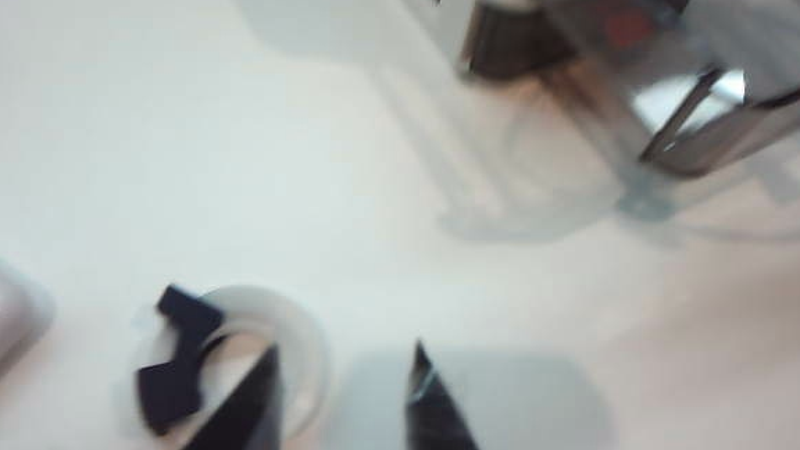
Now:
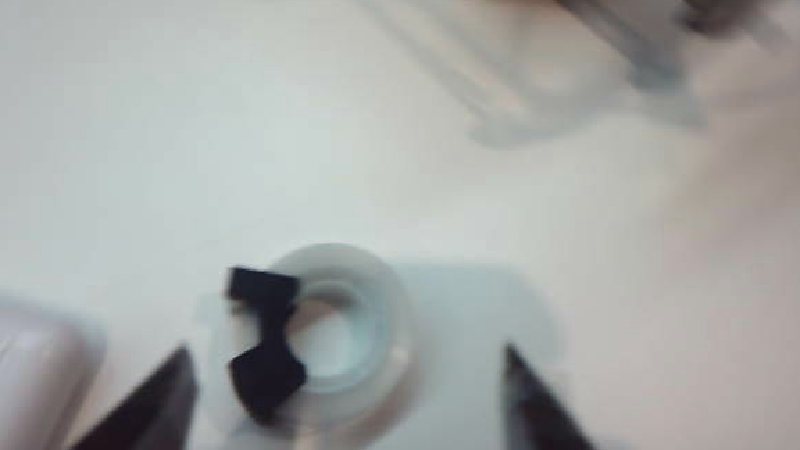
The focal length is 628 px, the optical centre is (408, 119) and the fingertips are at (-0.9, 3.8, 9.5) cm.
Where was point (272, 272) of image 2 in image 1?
[201, 300]
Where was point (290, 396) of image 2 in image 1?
[180, 418]
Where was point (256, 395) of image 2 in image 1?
[152, 407]
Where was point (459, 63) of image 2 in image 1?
[447, 149]
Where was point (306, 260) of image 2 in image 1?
[237, 297]
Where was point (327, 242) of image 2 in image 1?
[263, 286]
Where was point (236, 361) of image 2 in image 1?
[143, 371]
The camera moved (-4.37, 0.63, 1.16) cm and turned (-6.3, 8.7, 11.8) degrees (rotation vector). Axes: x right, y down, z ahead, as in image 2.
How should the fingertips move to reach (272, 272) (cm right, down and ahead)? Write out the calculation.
Match in image 1: (201, 300)
Lens distortion: small
Corrected for the turn = (201, 300) rotated by (6.3, -8.7, -11.8) degrees = (134, 285)
Disparity in x = 134 − 272 = -138 px
Pixels from centre = 134 − 408 = -274 px
Depth = (focal length × move right − pixels from centre × move ahead) / disparity = (628 × (-4.37) − (-274) × 1.16) / (-138) = (-2744.36 − (-317.84)) / (-138) = -2426.52 / (-138) = 17.6 cm
Right of the camera = (x − centre x) × depth / focal length = (272 − 408) × 17.6 / 628 = -3.8 cm
Down from the camera = (y − centre y) × depth / focal length = (272 − 119) × 17.6 / 628 = 4.3 cm
Offset = (right, down, depth) − fingertips = (-3.8, 4.3, 17.6) − (-0.9, 3.8, 9.5) = (-2.9, 0.5, 8.1) cm
Between the fingers? no
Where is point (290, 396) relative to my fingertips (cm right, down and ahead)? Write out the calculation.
Match in image 1: (180, 418)
Lens distortion: small
Corrected for the turn = (180, 418) rotated by (6.3, -8.7, -11.8) degrees = (142, 402)
Disparity in x = 142 − 290 = -148 px
Pixels from centre = 142 − 408 = -266 px
Depth = (focal length × move right − pixels from centre × move ahead) / disparity = (628 × (-4.37) − (-266) × 1.16) / (-148) = (-2744.36 − (-308.56)) / (-148) = -2435.8 / (-148) = 16.5 cm
Right of the camera = (x − centre x) × depth / focal length = (290 − 408) × 16.5 / 628 = -3.1 cm
Down from the camera = (y − centre y) × depth / focal length = (396 − 119) × 16.5 / 628 = 7.3 cm
Offset = (right, down, depth) − fingertips = (-3.1, 7.3, 16.5) − (-0.9, 3.8, 9.5) = (-2.2, 3.5, 7.0) cm
Between the fingers? no
